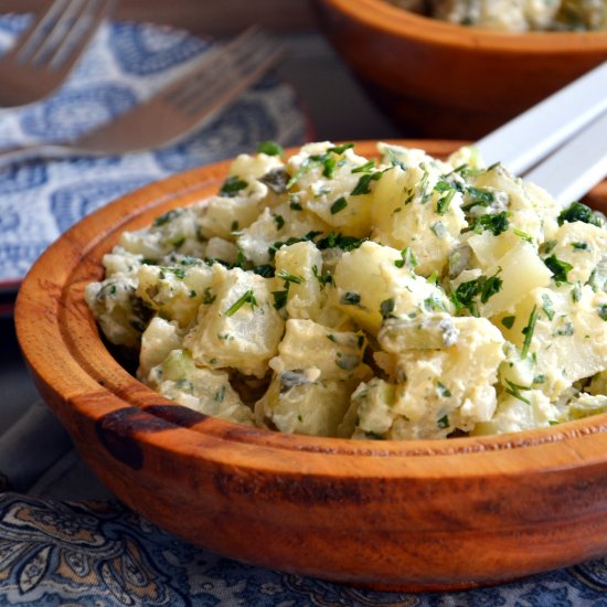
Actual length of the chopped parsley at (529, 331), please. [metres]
around 0.011 m
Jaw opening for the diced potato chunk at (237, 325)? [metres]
around 0.020 m
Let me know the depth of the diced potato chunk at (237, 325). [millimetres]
around 346 mm
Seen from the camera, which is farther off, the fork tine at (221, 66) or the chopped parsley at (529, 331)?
the fork tine
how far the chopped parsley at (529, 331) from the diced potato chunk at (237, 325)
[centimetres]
around 6.0 cm
